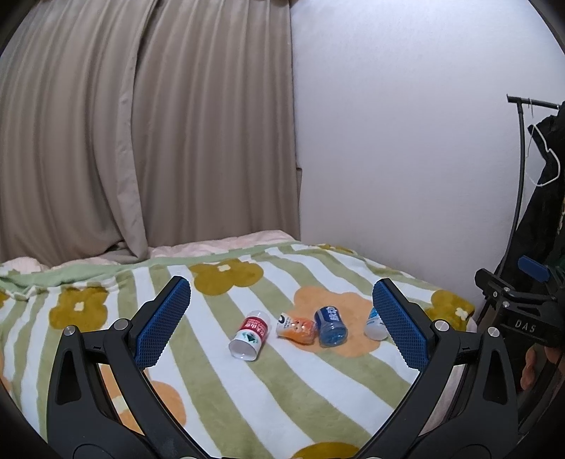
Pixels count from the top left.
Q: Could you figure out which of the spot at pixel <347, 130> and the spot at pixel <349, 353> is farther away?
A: spot at pixel <347, 130>
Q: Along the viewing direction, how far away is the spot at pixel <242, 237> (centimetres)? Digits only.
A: 113.4
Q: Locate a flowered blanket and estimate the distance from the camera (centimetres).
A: <219, 395>, 28.9 cm
